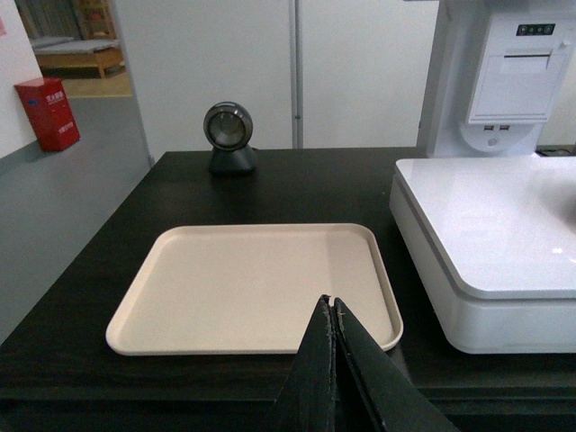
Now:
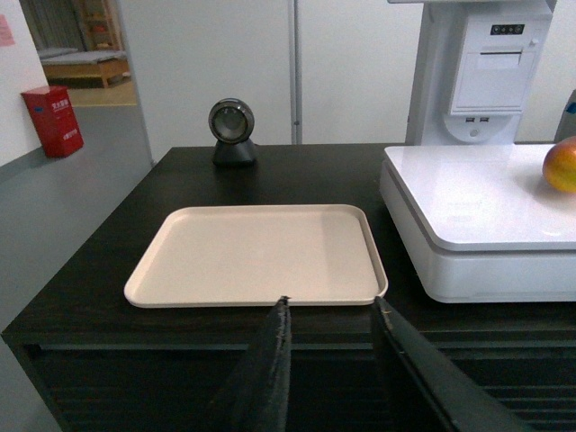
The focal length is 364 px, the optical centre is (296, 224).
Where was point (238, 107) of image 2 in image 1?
[235, 112]
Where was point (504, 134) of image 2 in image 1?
[525, 142]
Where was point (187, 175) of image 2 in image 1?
[181, 185]
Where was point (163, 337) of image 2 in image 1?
[149, 391]
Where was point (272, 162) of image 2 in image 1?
[272, 170]
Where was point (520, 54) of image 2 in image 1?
[549, 57]
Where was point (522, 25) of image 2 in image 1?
[552, 25]
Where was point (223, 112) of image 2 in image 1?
[219, 116]
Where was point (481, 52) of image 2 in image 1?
[504, 55]
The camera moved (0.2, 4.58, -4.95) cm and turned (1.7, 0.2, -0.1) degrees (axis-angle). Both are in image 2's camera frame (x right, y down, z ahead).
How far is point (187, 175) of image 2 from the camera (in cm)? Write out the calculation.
Match in image 1: (181, 185)
Lens distortion: small
Corrected for the turn = (181, 185) rotated by (-1.7, -0.2, 0.1) degrees = (180, 196)
Disparity in y = 196 - 175 = 21 px
Pixels from centre = 196 - 224 = -28 px
Depth = (focal length × move down - pixels from centre × move ahead) / disparity = (364 × 4.58 - (-28) × (-4.95)) / 21 = (1667.12 - 138.6) / 21 = 1528.52 / 21 = 72.8 cm
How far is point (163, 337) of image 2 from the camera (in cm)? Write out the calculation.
Match in image 1: (149, 391)
Lens distortion: small
Corrected for the turn = (149, 391) rotated by (-1.7, -0.2, 0.1) degrees = (145, 404)
Disparity in y = 404 - 337 = 67 px
Pixels from centre = 404 - 224 = 180 px
Depth = (focal length × move down - pixels from centre × move ahead) / disparity = (364 × 4.58 - 180 × (-4.95)) / 67 = (1667.12 - (-891)) / 67 = 2558.12 / 67 = 38.2 cm
